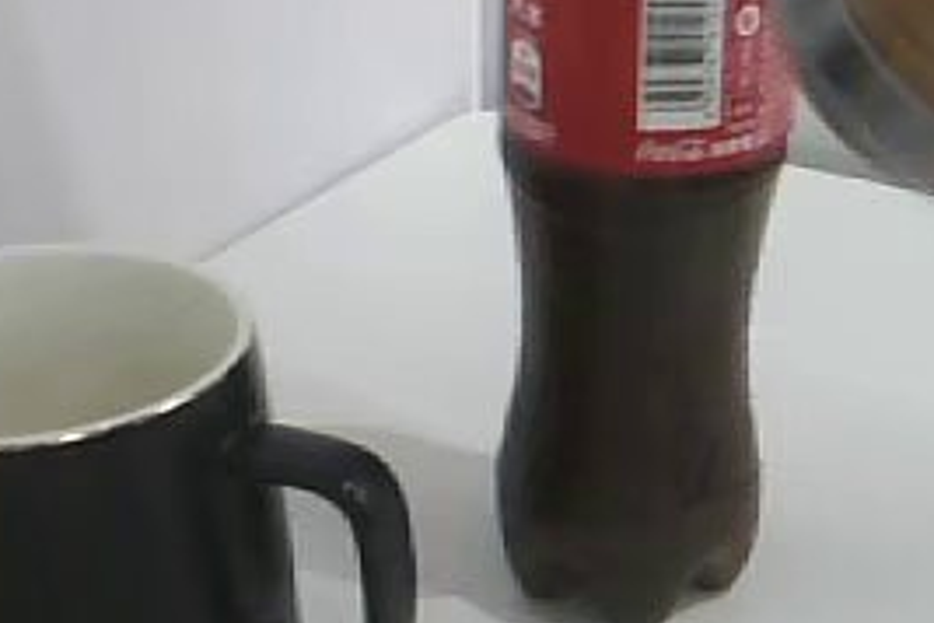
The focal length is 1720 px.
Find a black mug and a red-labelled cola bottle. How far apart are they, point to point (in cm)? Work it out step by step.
Black mug: at (29, 554), depth ≈ 29.5 cm
Red-labelled cola bottle: at (634, 222), depth ≈ 35.1 cm
Difference in the image plane ≈ 11.9 cm
Depth difference = 35.1 − 29.5 = 5.6 cm
Distance = √(difference in the image plane² + depth difference²) = √(11.9² + 5.6²) = 13.2 cm
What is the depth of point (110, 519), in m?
0.299
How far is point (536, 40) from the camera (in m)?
0.340
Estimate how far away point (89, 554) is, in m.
0.299
